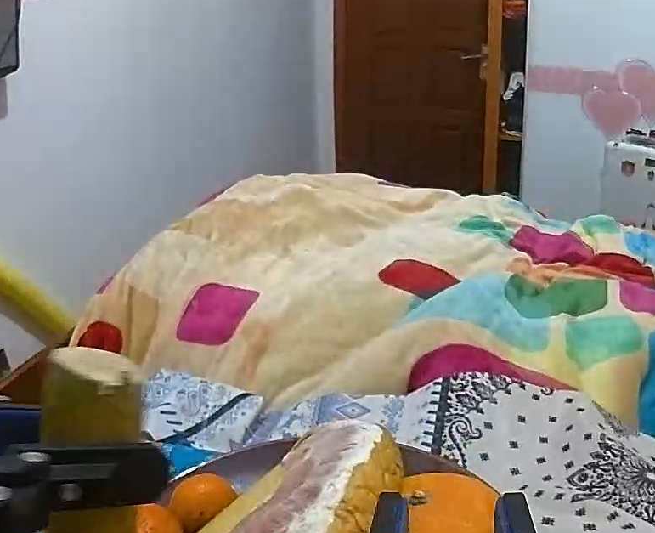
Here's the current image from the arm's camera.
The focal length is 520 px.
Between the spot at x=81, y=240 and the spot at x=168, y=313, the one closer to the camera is the spot at x=168, y=313.
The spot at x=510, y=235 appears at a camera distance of 0.82 m.
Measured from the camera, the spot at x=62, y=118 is 1.35 m away.
